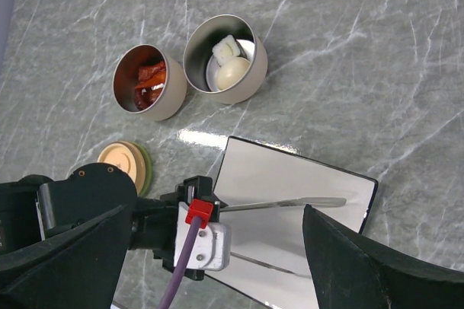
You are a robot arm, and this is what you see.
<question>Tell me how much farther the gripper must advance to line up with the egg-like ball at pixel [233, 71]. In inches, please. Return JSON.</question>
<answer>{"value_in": 12.3}</answer>
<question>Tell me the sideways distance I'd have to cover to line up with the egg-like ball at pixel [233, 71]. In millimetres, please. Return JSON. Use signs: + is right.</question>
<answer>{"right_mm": 14}</answer>
